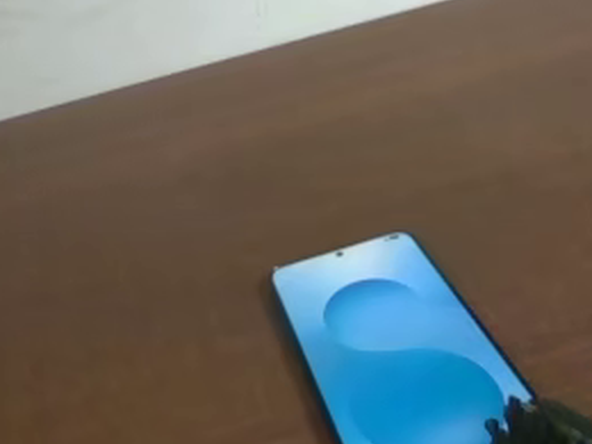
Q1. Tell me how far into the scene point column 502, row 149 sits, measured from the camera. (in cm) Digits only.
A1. 45.0

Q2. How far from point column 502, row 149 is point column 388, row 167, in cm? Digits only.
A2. 6.4

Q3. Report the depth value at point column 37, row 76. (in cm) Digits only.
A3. 59.5

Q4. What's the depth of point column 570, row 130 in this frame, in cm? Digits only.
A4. 45.5

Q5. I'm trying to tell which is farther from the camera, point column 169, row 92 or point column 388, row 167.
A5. point column 169, row 92

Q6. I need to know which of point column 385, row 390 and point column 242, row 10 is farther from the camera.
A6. point column 242, row 10

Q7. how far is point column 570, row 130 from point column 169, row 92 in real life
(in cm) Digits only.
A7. 29.6

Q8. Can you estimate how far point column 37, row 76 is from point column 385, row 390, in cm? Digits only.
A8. 42.4

